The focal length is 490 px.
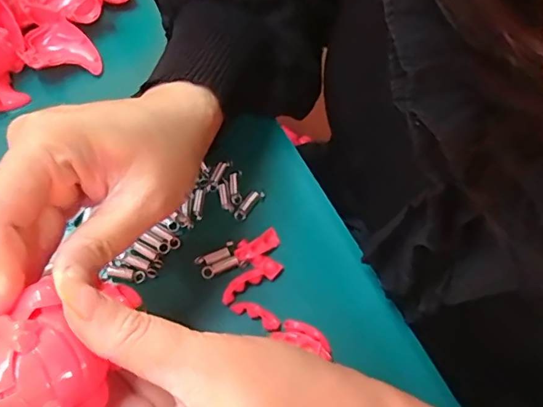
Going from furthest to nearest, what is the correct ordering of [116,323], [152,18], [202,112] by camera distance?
1. [152,18]
2. [202,112]
3. [116,323]

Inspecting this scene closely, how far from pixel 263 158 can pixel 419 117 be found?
0.15 meters

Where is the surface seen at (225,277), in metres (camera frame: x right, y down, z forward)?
(-0.029, 0.045, 0.296)

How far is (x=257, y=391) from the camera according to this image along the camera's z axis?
16.1 cm

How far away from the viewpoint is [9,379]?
152mm

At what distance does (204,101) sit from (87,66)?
0.573 feet

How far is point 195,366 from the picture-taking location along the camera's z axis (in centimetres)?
16.2

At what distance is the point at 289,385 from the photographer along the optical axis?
0.17 m

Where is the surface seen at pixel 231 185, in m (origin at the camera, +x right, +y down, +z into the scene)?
(-0.027, -0.012, 0.324)

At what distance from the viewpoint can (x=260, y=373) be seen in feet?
0.54

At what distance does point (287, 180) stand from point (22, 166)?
0.606 feet

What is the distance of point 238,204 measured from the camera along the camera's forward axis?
317mm

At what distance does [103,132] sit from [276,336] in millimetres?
148

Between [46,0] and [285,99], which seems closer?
[285,99]

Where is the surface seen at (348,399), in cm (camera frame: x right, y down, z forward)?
(2.7, 6.9, 17.2)

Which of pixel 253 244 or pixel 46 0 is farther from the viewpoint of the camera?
pixel 46 0

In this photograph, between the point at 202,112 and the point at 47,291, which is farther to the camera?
the point at 202,112

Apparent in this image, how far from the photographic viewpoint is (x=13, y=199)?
0.17 m

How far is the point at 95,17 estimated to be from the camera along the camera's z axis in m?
0.38

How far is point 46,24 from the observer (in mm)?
380

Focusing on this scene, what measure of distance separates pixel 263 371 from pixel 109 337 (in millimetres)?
53

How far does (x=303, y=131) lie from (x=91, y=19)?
199mm

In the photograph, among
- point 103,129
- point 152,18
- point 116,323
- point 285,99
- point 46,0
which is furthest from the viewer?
point 152,18
